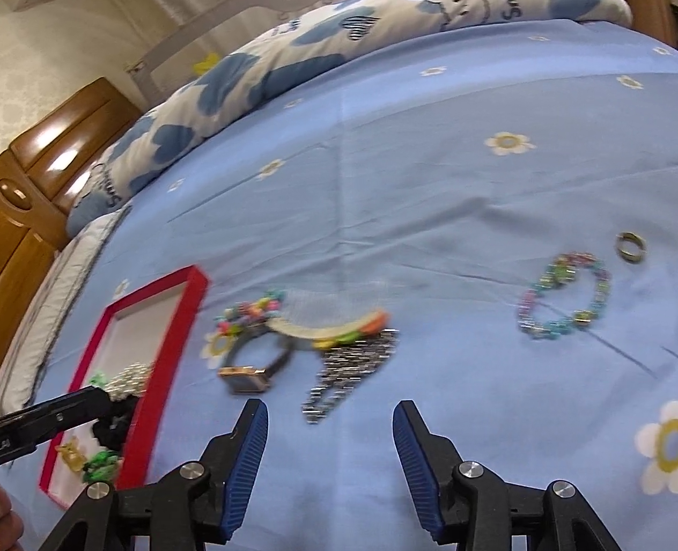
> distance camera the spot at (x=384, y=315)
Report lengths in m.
0.207
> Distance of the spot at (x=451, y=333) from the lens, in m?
0.186
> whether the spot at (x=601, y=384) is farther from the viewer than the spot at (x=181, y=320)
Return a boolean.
False
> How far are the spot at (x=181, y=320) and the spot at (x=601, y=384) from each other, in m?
0.337
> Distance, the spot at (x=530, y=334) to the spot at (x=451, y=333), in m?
0.048
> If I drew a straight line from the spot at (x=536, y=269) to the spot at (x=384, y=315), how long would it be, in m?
0.107
